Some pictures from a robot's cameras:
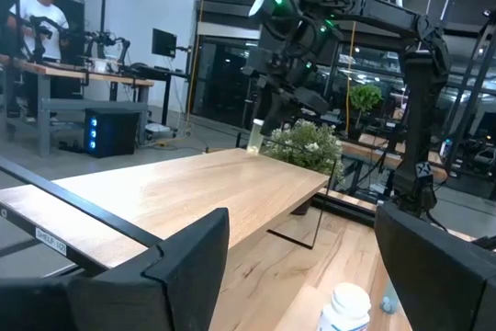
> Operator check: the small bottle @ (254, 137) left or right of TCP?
Left.
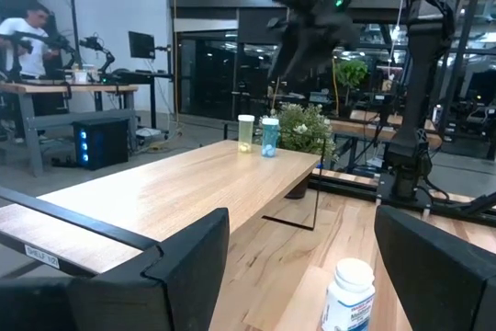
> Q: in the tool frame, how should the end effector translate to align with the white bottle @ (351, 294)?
Right 0.070m / down 0.176m.
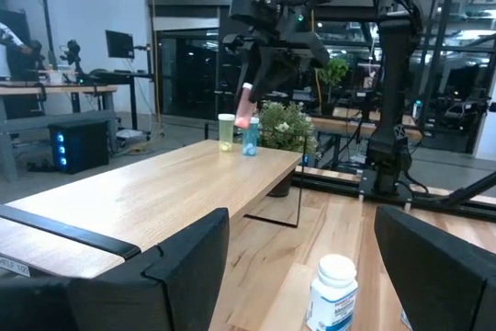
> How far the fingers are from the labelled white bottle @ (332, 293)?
~0.239m.
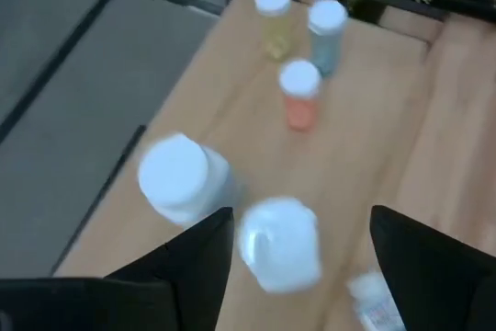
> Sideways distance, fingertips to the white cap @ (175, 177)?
Left 0.062m.
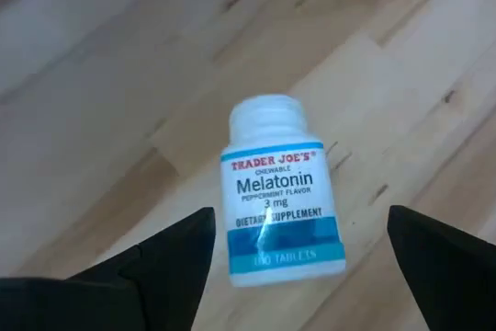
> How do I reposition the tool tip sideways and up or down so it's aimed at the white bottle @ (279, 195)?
Left 0.008m / up 0.002m.
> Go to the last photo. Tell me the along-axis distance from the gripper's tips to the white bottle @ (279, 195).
~0.017m.
